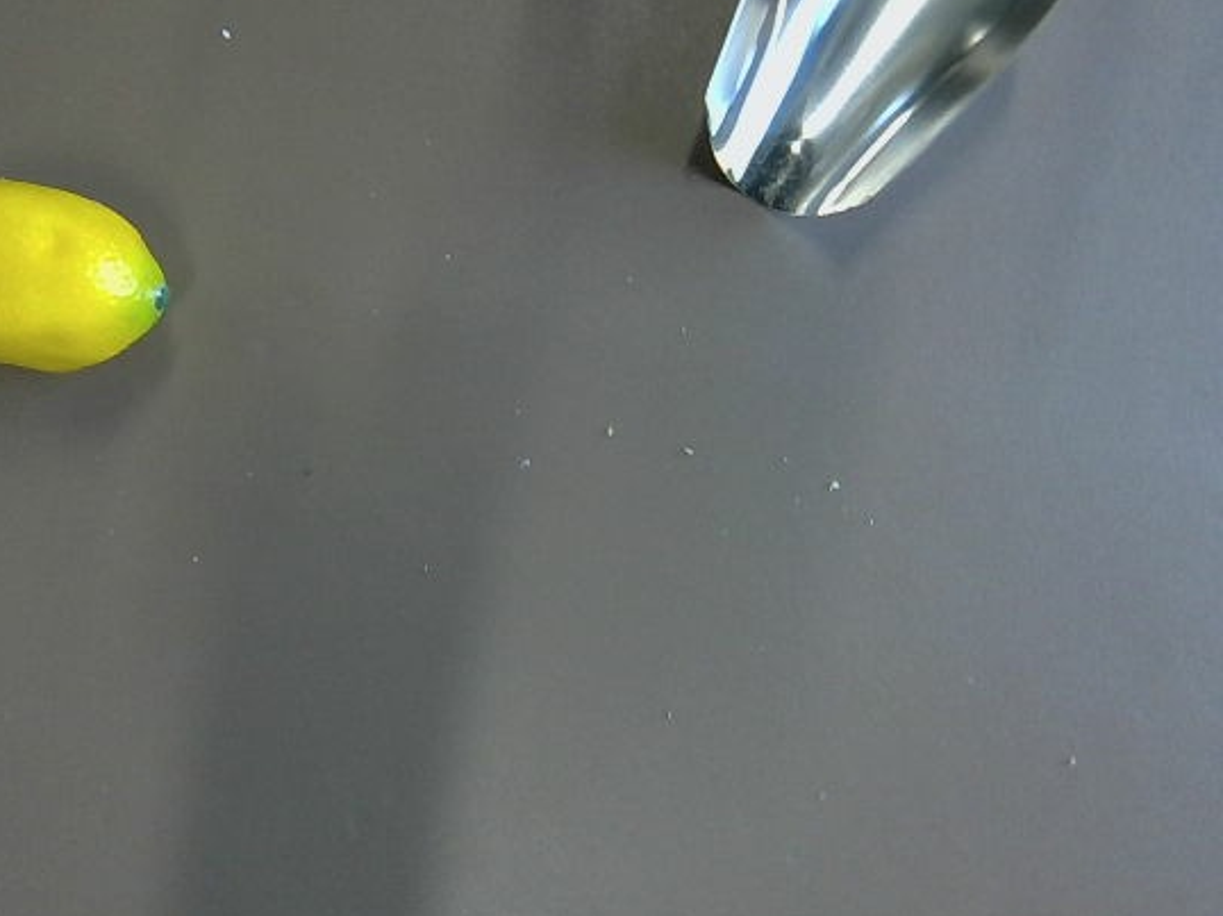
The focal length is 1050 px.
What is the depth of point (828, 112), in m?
0.366
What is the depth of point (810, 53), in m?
0.367
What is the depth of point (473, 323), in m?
0.385
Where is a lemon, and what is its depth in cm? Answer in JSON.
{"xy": [12, 273], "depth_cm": 33.3}
